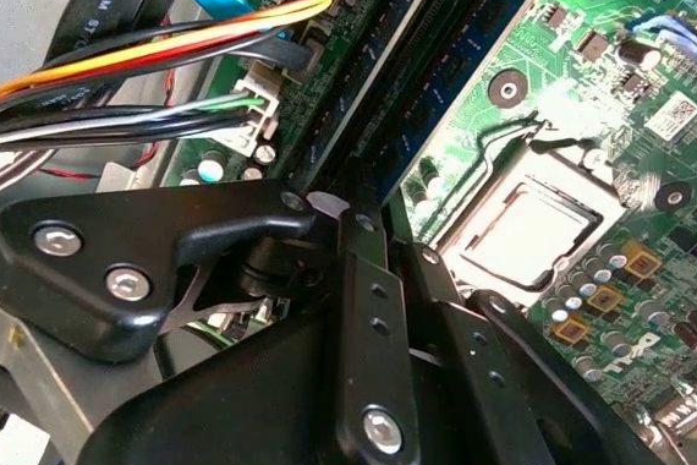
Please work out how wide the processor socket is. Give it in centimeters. About 5.5 cm across.
